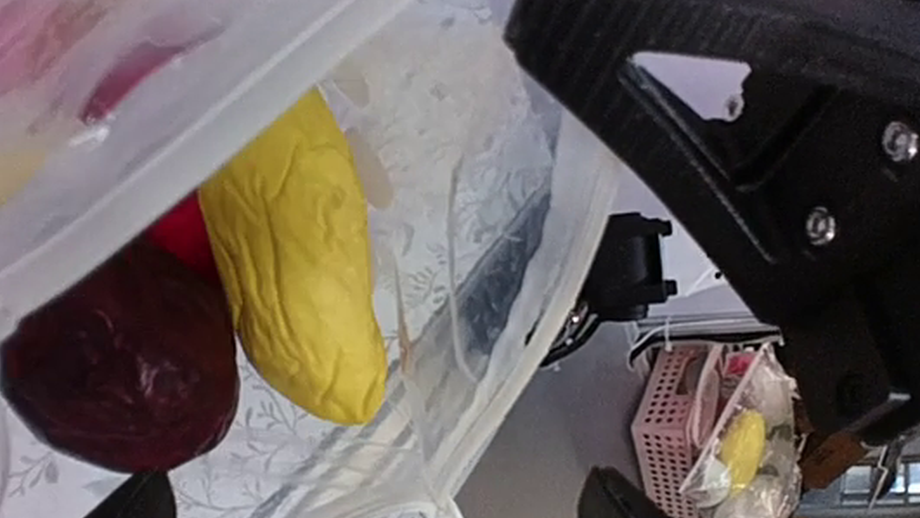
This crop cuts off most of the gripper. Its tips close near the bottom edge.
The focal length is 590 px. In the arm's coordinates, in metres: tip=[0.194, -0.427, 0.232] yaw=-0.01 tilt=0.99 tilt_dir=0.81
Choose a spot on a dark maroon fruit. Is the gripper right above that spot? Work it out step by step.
Dark maroon fruit: at (122, 375)
Spot straight below the gripper: (194, 444)
Gap right in the image ~ -0.019 m
Gap up in the image ~ 0.019 m
Image right, in the arm's axes = (cos(yaw), sin(yaw)) = (cos(-0.01), sin(-0.01)) = (1.000, -0.010)
Image up, in the arm's axes = (-sin(yaw), cos(yaw)) = (0.010, 1.000)
Move = gap right * image right + gap up * image up = -0.019 * (1.000, -0.010) + 0.019 * (0.010, 1.000) = (-0.019, 0.019) m
New position = tip + move = (0.194, -0.427) + (-0.019, 0.019) = (0.175, -0.408) m
Length of the move = sqrt((-0.019)**2 + 0.019**2) = 0.027 m
Lined up (within 0.02 m)? 0.027 >= 0.02, so no
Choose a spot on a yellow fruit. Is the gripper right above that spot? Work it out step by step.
Yellow fruit: at (283, 203)
Spot straight below the gripper: (194, 444)
Gap right in the image ~ 0.011 m
Gap up in the image ~ 0.061 m
Image right, in the arm's axes = (cos(yaw), sin(yaw)) = (cos(-0.01), sin(-0.01)) = (1.000, -0.010)
Image up, in the arm's axes = (-sin(yaw), cos(yaw)) = (0.010, 1.000)
Move = gap right * image right + gap up * image up = 0.011 * (1.000, -0.010) + 0.061 * (0.010, 1.000) = (0.012, 0.061) m
New position = tip + move = (0.194, -0.427) + (0.012, 0.061) = (0.206, -0.366) m
Length of the move = sqrt(0.012**2 + 0.061**2) = 0.062 m
Lined up (within 0.02 m)? 0.062 >= 0.02, so no
